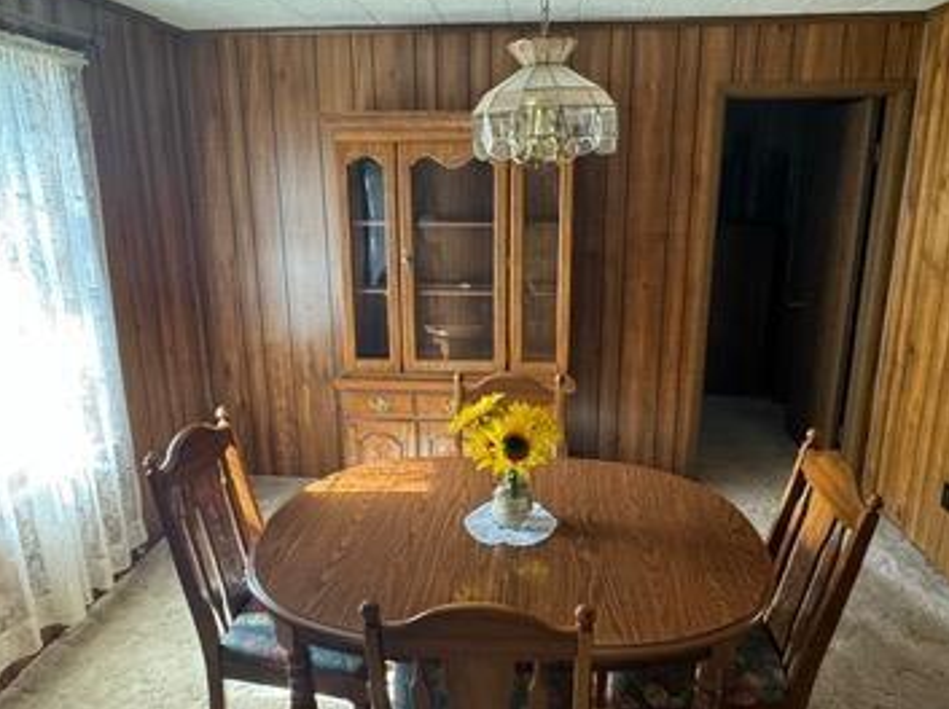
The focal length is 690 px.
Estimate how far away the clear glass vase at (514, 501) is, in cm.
184.1
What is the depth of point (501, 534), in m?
1.843
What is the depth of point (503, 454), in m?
1.795
